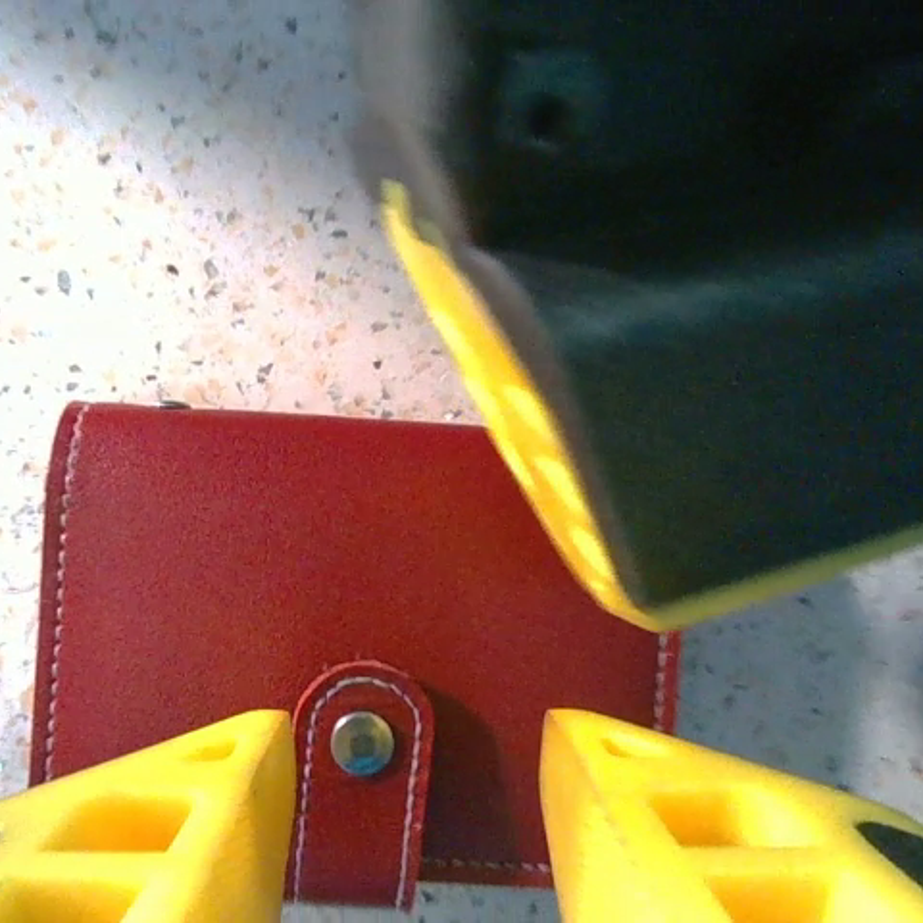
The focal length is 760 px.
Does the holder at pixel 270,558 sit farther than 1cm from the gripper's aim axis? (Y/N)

Y

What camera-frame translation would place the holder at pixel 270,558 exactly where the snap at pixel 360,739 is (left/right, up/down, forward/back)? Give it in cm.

1.5 to the right, 2.7 down, 0.6 back

